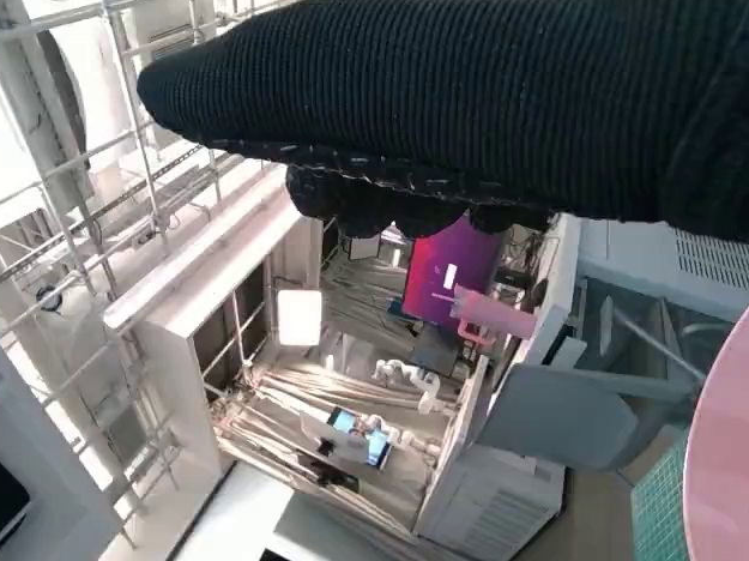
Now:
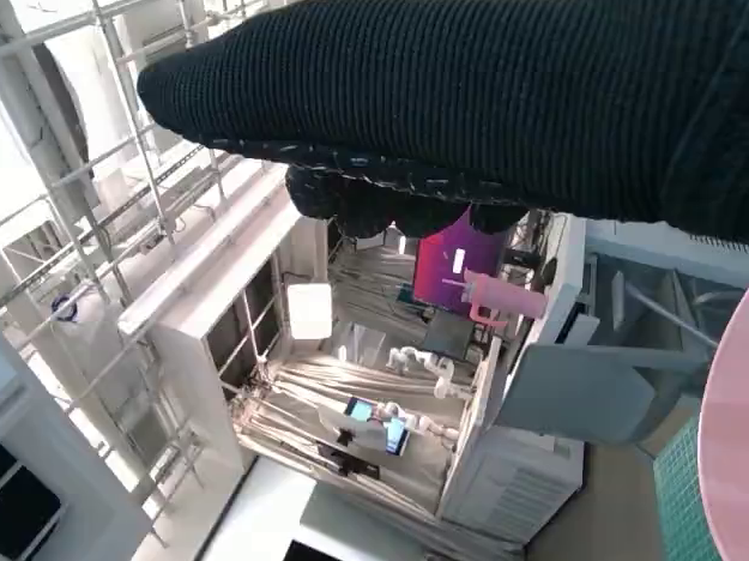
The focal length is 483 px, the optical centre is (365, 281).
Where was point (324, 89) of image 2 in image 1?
moved
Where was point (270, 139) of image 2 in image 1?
on the gripper
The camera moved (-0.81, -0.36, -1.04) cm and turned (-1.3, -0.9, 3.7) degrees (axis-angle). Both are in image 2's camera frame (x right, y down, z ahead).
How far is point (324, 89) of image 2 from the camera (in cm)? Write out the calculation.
In image 1: it moved, so can't triangulate
Estimated depth ~ 7.2 cm
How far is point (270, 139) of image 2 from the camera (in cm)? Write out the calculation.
In image 1: it moves with the camera, so can't triangulate
Estimated depth ~ 8.0 cm
